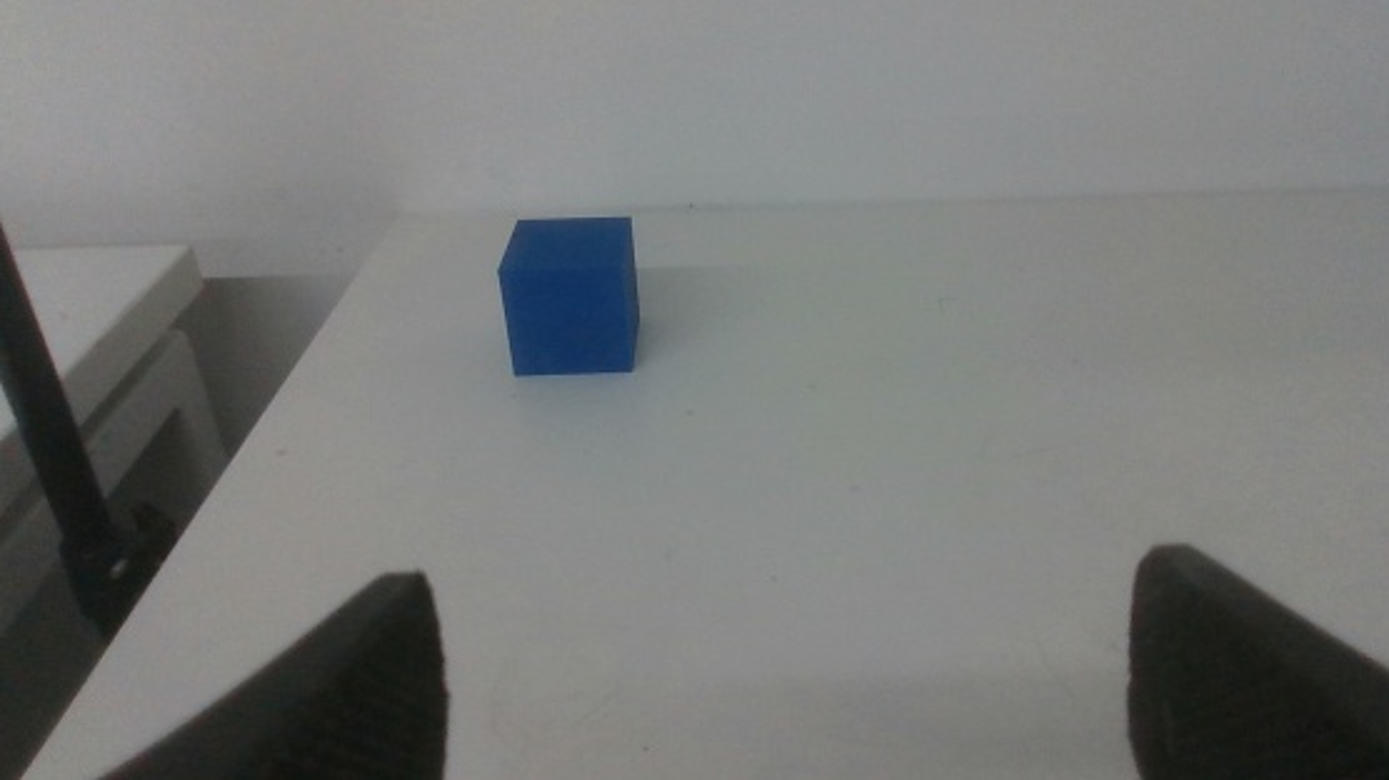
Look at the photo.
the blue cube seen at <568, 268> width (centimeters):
5.5
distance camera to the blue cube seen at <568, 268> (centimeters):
46.6
